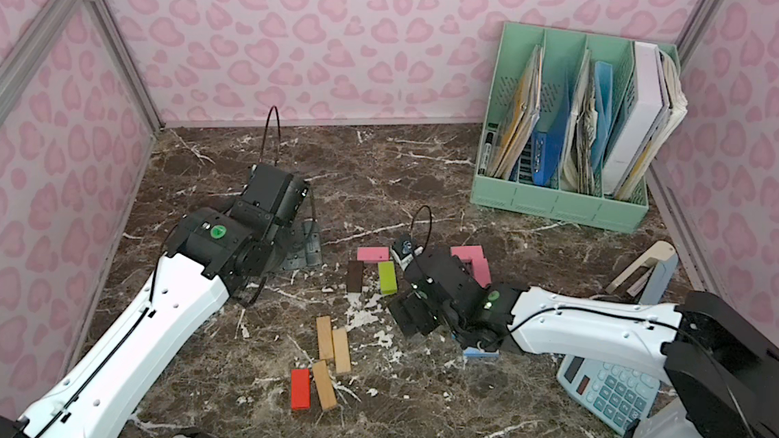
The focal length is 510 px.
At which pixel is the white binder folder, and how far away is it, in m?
(652, 116), 0.906 m
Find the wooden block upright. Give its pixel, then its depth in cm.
(324, 325), 90.6 cm
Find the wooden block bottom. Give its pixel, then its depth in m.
(326, 392), 0.832 m
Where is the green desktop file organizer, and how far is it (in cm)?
(573, 125), 93.2 cm
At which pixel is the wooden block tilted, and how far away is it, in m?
(340, 339), 0.894 m
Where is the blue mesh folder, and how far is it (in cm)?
(546, 149), 117.2 cm
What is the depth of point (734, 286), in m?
0.992
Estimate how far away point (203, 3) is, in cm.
103.4
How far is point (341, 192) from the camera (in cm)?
111.4
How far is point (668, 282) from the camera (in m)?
0.935
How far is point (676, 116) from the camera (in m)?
0.890
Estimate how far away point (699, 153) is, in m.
1.090
